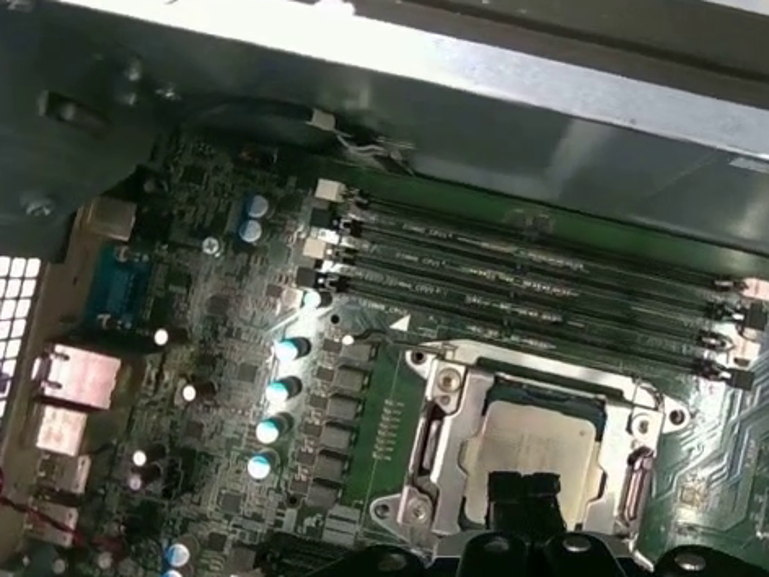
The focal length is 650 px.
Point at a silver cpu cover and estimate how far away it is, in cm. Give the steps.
Position in the image: (527, 413)
Opposite edges: (415, 437), (650, 490)
Size in the image = sqrt((650 - 415)^2 + (490 - 437)^2) = 241 px
Actual size: about 8.3 cm
Depth = focal length * actual size / size in the image = 650 * 8.3 / 241 = 22.4 cm
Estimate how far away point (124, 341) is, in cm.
22.0
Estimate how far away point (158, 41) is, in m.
0.144
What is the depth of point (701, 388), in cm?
23.0
